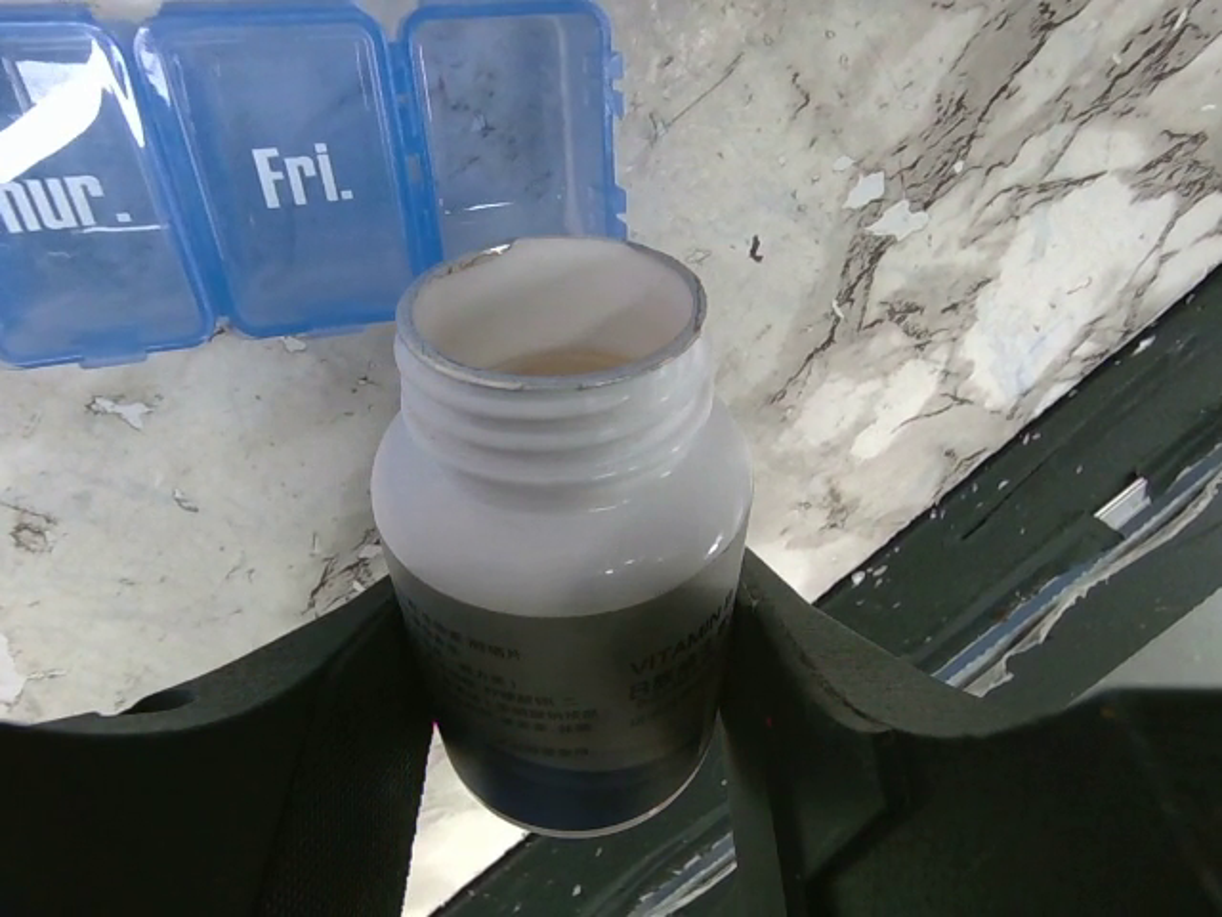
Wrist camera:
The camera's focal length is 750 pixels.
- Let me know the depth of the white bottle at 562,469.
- 79 mm
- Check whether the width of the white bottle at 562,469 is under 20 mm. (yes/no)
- no
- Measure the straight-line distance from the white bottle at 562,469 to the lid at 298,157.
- 54 mm
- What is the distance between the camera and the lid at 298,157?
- 93 mm
